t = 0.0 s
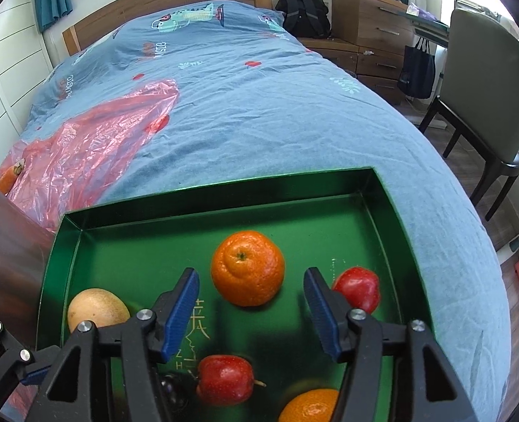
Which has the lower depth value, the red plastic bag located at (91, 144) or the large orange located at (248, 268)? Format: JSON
{"estimate": "large orange"}
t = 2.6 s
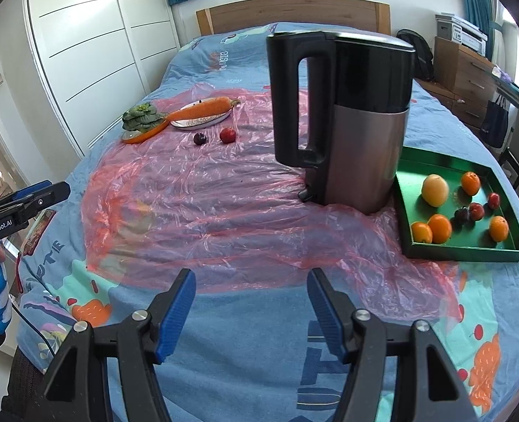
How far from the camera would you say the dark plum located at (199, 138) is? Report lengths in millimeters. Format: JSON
{"estimate_mm": 455}
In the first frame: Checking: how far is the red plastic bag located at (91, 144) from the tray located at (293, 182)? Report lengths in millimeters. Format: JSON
{"estimate_mm": 335}
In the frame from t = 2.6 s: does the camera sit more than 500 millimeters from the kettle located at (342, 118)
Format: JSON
{"estimate": false}
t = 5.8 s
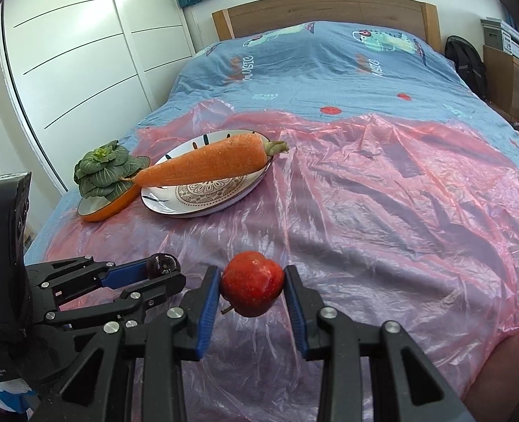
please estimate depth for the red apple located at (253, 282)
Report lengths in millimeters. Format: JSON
{"estimate_mm": 102}
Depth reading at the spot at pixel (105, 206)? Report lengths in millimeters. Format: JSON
{"estimate_mm": 272}
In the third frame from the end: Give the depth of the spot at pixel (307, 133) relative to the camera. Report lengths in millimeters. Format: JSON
{"estimate_mm": 232}
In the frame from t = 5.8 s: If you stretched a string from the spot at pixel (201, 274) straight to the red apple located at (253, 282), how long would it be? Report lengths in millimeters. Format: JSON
{"estimate_mm": 87}
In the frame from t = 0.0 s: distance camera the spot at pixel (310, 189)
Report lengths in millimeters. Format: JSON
{"estimate_mm": 169}
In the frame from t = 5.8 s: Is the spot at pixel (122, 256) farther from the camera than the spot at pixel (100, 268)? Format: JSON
{"estimate": true}
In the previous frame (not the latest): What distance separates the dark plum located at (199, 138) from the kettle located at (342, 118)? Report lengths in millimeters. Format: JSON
{"estimate_mm": 340}
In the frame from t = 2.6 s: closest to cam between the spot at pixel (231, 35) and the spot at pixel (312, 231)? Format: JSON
{"estimate": "spot at pixel (312, 231)"}
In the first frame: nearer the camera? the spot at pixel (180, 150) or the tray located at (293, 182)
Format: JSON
{"estimate": "tray located at (293, 182)"}
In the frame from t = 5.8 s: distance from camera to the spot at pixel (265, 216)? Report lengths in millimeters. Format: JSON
{"estimate_mm": 206}
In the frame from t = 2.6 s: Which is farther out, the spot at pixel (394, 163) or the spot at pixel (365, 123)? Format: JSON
{"estimate": "spot at pixel (394, 163)"}
